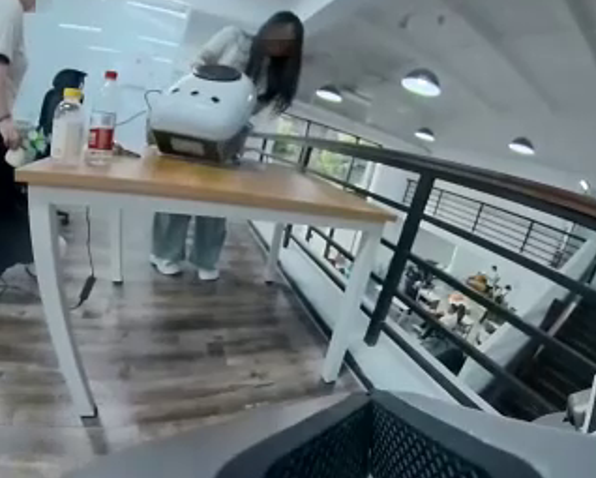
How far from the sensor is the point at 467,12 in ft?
9.027

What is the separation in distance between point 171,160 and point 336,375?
1.048 metres

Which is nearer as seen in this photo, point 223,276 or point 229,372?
point 229,372

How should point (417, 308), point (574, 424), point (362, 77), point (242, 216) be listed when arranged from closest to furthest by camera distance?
1. point (574, 424)
2. point (242, 216)
3. point (417, 308)
4. point (362, 77)

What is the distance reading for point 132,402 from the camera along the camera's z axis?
0.890m

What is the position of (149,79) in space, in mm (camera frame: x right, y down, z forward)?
(-1909, -1928, 3232)

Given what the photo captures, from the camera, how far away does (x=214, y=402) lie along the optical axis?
0.969m

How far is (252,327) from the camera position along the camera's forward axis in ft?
4.754

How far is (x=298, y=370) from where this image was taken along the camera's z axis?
1.200 m

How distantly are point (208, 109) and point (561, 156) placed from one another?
675.9 cm

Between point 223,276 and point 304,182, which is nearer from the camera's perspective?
point 304,182

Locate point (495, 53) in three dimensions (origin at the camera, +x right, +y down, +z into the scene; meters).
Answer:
(2.963, -3.075, 3.334)

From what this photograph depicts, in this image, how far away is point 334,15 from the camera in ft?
7.069

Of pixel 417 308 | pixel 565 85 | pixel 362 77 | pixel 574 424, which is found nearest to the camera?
pixel 574 424

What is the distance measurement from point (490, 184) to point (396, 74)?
6.031 m

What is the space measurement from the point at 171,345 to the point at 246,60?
1442mm

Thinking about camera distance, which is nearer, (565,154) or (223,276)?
(223,276)

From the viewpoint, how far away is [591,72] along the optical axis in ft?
7.882

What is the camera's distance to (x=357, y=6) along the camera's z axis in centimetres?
187.3

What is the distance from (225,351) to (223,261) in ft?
3.183

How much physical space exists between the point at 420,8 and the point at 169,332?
465.7 cm

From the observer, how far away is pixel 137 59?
309.7 cm

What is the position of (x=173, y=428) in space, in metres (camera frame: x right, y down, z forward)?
(-0.439, 0.608, 0.833)
